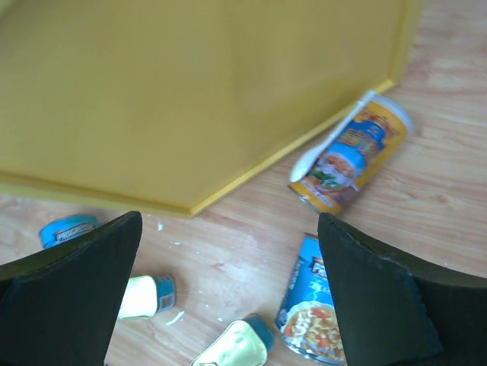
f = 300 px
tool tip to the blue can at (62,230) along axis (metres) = 0.143
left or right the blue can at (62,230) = left
